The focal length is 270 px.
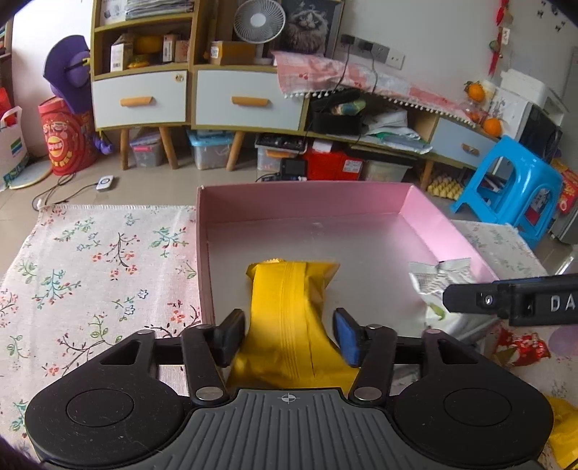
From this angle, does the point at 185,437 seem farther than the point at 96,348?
No

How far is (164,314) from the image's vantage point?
0.184 meters

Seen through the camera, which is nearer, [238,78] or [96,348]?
[96,348]

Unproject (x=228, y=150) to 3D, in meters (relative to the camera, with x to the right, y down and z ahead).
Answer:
(-0.232, -0.373, 0.955)

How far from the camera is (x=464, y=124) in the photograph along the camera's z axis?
2.887 ft

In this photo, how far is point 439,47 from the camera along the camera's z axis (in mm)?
860

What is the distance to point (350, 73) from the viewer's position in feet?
2.537

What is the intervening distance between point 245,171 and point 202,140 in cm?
20.6

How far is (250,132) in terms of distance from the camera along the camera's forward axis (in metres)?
0.915

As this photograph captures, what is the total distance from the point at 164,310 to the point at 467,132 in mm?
1253

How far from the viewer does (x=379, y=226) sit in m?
0.303

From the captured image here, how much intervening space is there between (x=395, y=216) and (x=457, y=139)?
946 millimetres

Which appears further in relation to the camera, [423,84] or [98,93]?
[423,84]

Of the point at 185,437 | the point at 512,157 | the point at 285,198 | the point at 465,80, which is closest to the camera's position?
the point at 185,437

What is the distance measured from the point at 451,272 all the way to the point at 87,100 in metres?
1.171

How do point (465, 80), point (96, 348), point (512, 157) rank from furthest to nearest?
1. point (465, 80)
2. point (512, 157)
3. point (96, 348)

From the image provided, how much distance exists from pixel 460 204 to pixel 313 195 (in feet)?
3.533

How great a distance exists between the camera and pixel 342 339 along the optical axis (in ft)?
0.365

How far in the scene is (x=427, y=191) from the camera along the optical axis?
116.2cm

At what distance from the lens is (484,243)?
331 millimetres

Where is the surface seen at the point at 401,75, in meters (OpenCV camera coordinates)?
(0.514, -0.806, 0.979)

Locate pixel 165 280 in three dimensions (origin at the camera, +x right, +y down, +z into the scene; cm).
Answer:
(-10.3, 2.5, 20.7)

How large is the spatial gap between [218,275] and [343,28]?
3.776 ft
